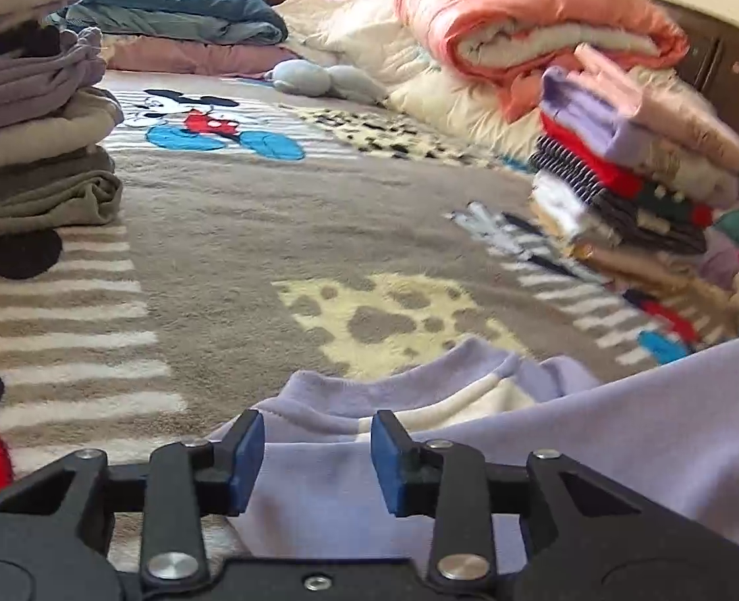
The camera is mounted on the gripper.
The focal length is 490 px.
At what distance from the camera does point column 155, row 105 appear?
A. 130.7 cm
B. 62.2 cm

B. 62.2 cm

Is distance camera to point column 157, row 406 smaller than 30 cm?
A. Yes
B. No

A. Yes

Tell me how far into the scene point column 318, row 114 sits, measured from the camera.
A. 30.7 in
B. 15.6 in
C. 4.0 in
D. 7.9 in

A. 30.7 in

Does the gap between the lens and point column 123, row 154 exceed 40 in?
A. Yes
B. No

B. No

